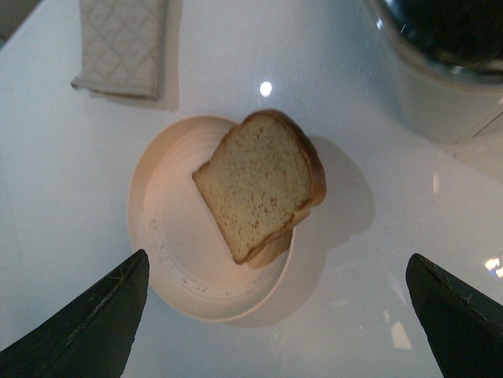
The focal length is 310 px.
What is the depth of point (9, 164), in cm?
60.1
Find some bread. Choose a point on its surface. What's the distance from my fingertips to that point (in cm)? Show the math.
Where the fingertips would meet: at (276, 263), depth ≈ 10.0 cm
Bread: at (259, 182), depth ≈ 28.6 cm
Forward = object depth − fingertip depth = 28.6 − 10.0 = 18.6 cm
Right of the fingertips ≈ 0.0 cm
Down from the fingertips ≈ -3.2 cm
Distance = √(forward² + right² + down²) = √(18.6² + 0.0² + (-3.2)²) = 18.9 cm
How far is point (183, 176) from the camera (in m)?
0.382
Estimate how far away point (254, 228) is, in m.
0.299
